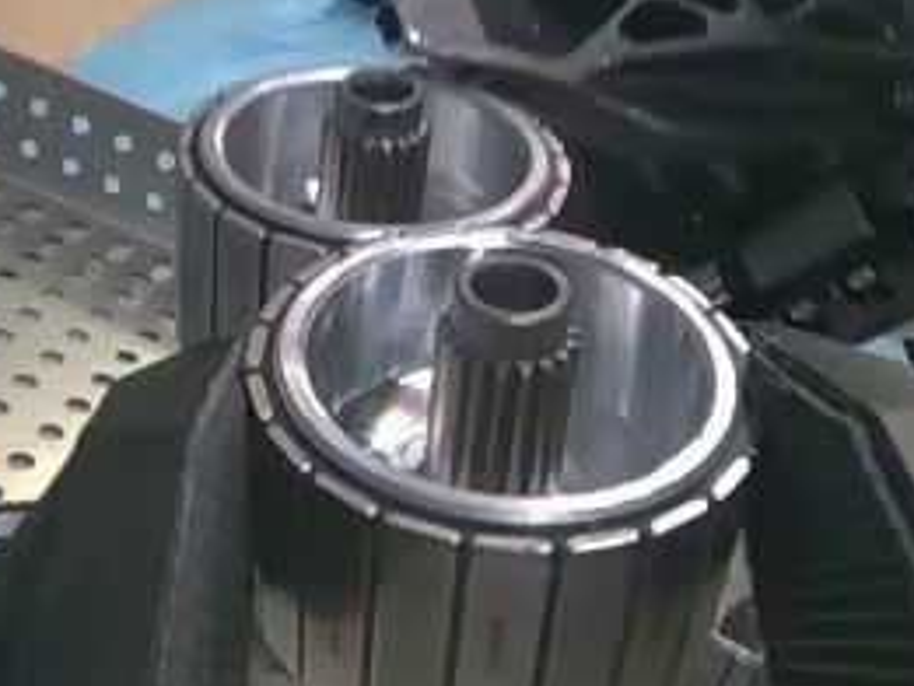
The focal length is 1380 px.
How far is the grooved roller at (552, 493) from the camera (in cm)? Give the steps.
True size ≈ 3.1 cm
Opposite edges: (257, 493), (730, 493)
Size in pixels = 730 - 257 = 473 px
Depth = focal length · true size / size in pixels = 1380 · 3.1 / 473 = 9.0 cm
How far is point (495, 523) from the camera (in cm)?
8.6
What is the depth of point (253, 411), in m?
0.095
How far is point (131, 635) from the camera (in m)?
0.069
